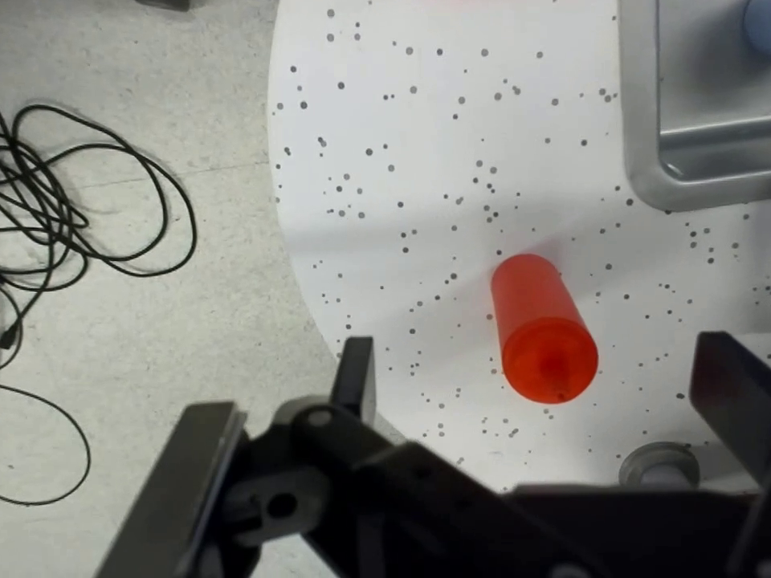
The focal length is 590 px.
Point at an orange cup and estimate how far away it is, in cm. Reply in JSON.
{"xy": [549, 350], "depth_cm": 20.3}
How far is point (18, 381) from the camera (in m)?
0.973
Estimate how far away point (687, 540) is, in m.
0.085
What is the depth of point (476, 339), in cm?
30.2
